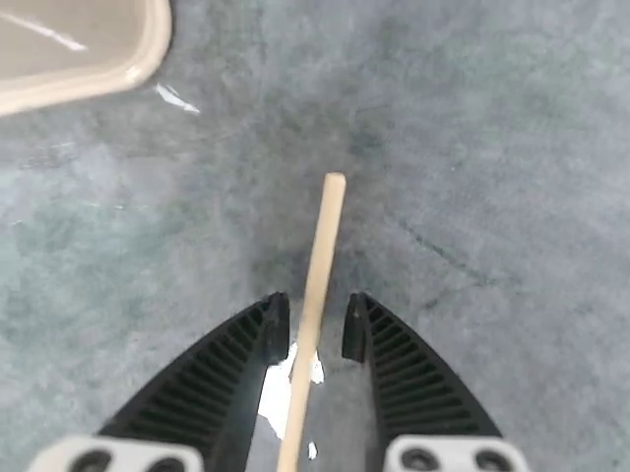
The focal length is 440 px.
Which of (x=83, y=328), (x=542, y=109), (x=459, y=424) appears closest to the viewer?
(x=459, y=424)

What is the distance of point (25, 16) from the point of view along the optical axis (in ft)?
0.412

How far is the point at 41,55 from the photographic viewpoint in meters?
0.126

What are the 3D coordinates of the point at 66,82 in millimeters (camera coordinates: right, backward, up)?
(-71, -123, 43)

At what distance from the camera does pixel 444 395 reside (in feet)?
0.294

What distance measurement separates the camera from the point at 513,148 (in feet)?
0.396

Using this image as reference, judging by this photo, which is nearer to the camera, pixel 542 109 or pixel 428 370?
pixel 428 370

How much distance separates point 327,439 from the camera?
0.463 feet

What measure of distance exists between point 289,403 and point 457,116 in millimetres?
97

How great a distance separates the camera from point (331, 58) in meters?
0.122

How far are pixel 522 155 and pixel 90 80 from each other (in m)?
0.120

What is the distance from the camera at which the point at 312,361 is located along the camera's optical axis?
0.430 feet

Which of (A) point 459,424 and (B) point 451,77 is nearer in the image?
(A) point 459,424

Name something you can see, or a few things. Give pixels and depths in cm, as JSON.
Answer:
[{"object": "tabletop", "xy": [492, 147], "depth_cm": 12.1}]

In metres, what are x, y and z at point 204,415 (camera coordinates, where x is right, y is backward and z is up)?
(-0.023, -0.085, -0.034)

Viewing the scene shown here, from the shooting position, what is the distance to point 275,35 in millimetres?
122
